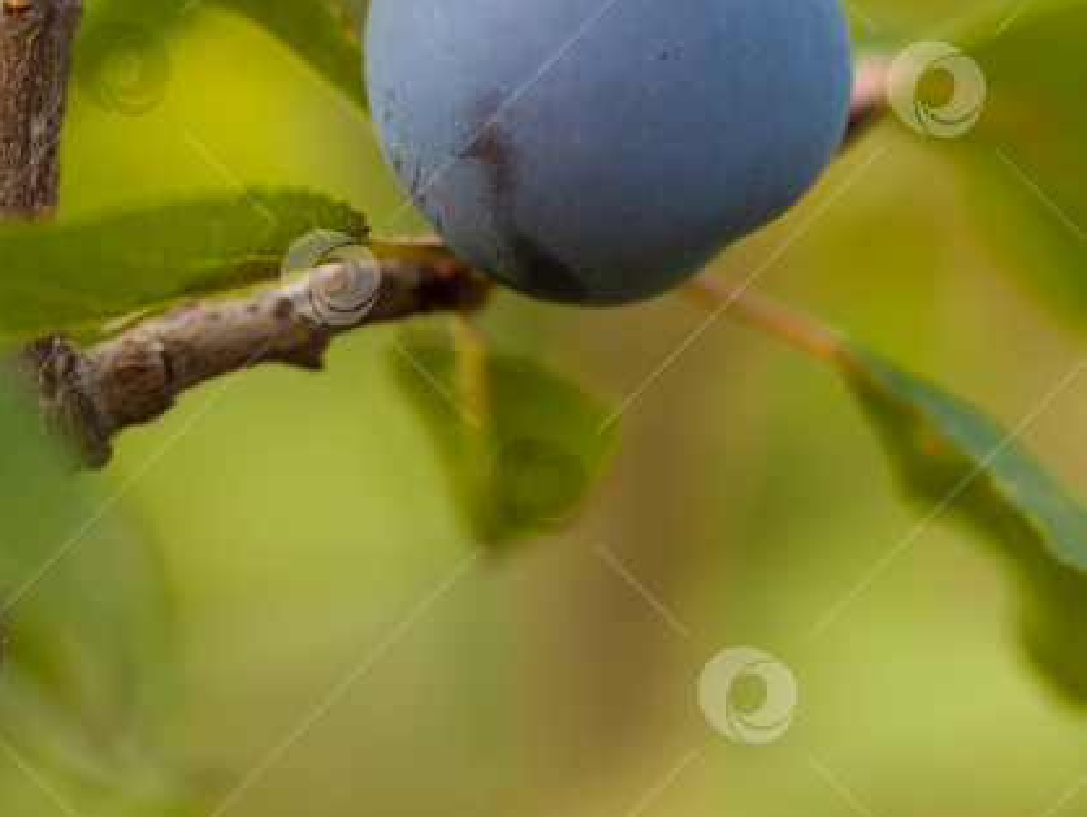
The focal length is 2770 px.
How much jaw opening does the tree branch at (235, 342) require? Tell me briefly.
Roughly 0.4 centimeters.
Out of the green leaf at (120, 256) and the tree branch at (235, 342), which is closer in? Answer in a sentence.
The green leaf is closer to the camera.
